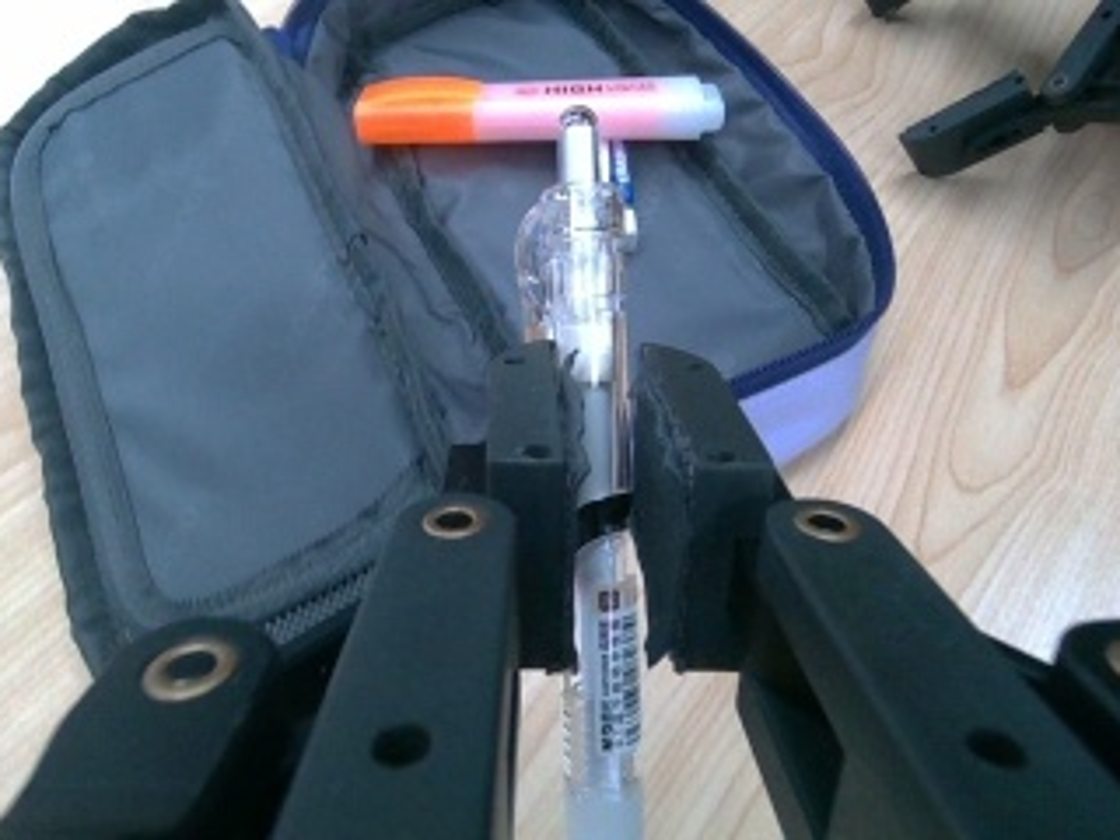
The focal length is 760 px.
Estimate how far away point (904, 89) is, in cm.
30.0
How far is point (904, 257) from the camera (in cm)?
25.9
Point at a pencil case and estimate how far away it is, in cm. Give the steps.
Location: (257, 267)
Opposite edges: (21, 368), (866, 189)
Size in pixels = √((866 − 21)² + (368 − 189)²) = 864 px
Physical size ≈ 25.2 cm
Depth = focal length × physical size / size in pixels = 760 × 25.2 / 864 = 22.2 cm
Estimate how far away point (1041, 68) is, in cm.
30.9
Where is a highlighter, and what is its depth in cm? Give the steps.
Location: (418, 110)
Opposite edges: (355, 110), (722, 110)
Size in pixels = 722 − 355 = 367 px
Physical size ≈ 12.0 cm
Depth = focal length × physical size / size in pixels = 760 × 12.0 / 367 = 24.9 cm
